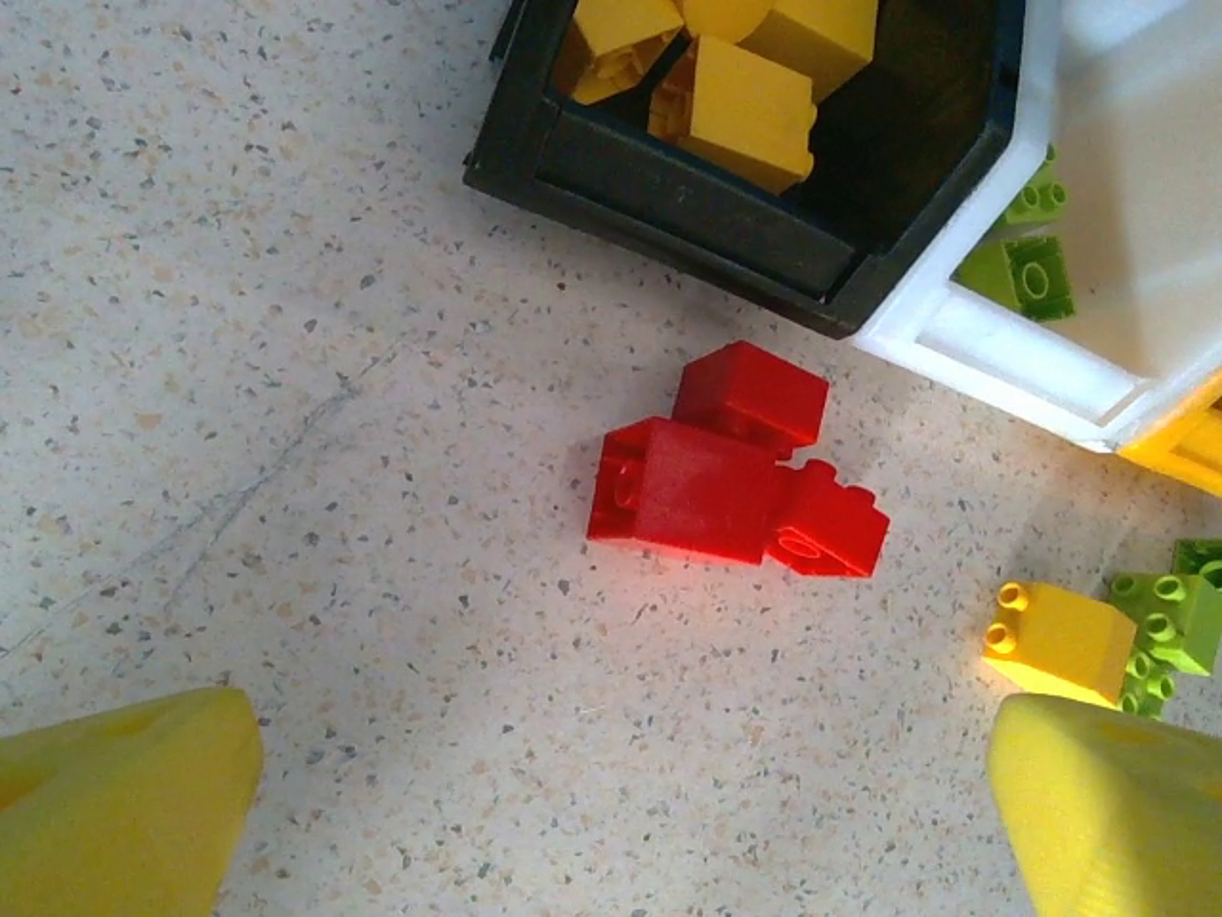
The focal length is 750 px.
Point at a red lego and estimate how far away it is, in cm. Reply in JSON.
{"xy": [739, 392], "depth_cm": 19.9}
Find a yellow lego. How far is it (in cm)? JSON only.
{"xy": [732, 106], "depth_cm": 20.6}
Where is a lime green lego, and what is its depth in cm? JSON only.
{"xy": [1173, 610], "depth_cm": 27.1}
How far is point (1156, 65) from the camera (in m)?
0.281
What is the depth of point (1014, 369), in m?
0.237
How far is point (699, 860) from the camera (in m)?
0.213
